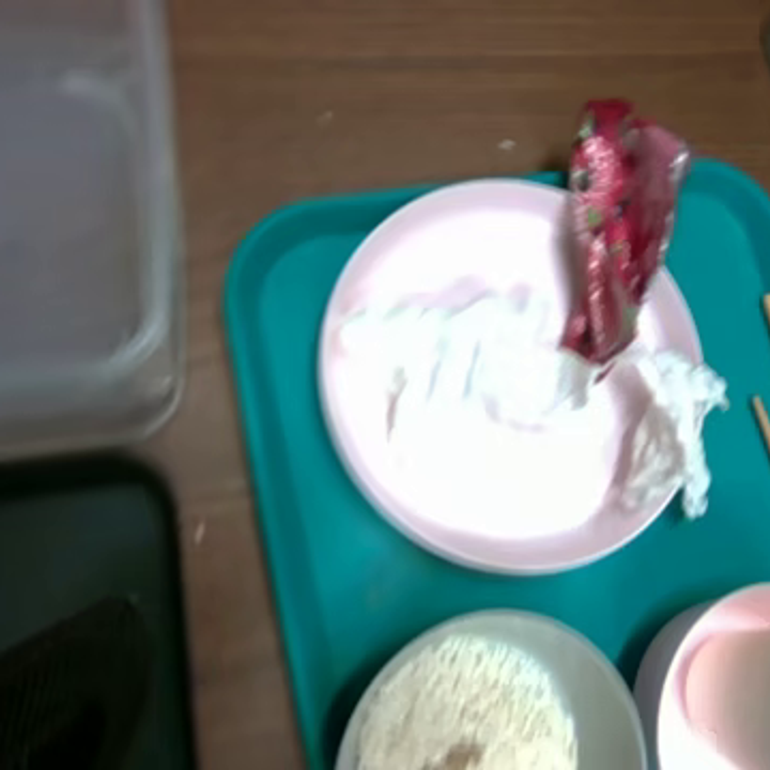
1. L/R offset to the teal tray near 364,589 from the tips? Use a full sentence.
Compared with the fingertips, the teal tray near 364,589 sits off to the side by 53 mm to the left.
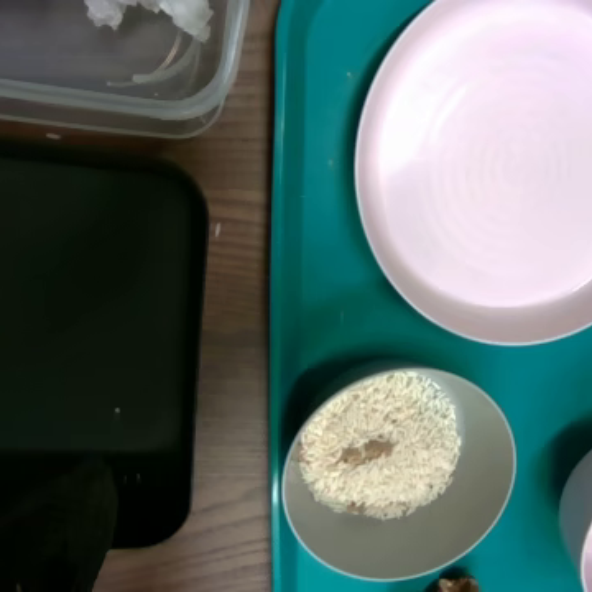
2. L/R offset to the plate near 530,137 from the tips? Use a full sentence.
Compared with the fingertips, the plate near 530,137 sits off to the side by 89 mm to the right.
